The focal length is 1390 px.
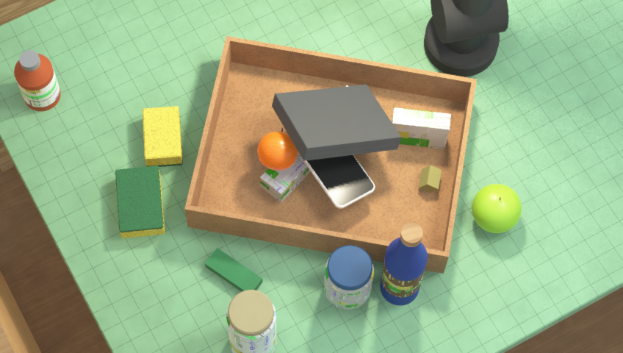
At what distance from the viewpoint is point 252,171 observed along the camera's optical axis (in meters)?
2.186

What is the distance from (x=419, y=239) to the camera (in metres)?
1.902

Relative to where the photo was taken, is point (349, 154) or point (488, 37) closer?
point (349, 154)

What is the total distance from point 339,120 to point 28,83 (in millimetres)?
484

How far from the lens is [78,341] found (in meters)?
3.025

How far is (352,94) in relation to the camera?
7.091 feet

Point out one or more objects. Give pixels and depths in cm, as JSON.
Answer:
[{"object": "box", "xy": [336, 122], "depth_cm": 210.0}]

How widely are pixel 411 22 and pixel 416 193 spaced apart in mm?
307

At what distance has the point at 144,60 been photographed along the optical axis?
2263mm

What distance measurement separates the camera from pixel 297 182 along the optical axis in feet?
7.105

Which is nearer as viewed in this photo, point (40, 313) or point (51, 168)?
point (51, 168)

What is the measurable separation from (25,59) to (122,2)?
247 millimetres

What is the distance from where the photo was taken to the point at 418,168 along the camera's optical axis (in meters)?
2.193

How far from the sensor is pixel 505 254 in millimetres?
2141

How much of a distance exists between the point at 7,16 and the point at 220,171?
2.328 feet

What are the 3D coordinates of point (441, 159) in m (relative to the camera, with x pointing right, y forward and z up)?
(0.206, 2.199, 0.027)

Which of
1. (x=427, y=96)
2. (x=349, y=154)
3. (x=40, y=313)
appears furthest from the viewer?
(x=40, y=313)

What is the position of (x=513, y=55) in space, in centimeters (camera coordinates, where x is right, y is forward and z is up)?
(33.0, 227.8, 19.8)
